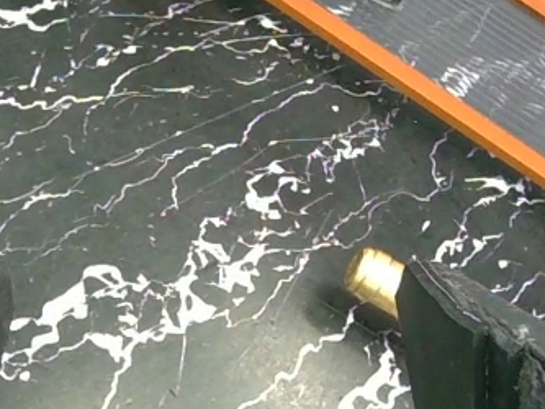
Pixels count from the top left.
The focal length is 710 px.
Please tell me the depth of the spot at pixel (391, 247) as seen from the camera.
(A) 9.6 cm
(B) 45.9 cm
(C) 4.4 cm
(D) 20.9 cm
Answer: (B) 45.9 cm
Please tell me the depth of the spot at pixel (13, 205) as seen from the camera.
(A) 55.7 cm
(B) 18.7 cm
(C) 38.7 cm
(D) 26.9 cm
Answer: (C) 38.7 cm
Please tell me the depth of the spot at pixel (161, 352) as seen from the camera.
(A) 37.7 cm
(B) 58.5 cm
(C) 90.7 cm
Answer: (A) 37.7 cm
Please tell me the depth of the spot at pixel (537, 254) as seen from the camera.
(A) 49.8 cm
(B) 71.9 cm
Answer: (A) 49.8 cm
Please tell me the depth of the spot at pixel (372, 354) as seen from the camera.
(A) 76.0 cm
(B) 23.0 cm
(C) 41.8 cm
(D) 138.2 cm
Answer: (C) 41.8 cm
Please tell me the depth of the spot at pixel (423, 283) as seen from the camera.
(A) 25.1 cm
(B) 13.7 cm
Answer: (B) 13.7 cm
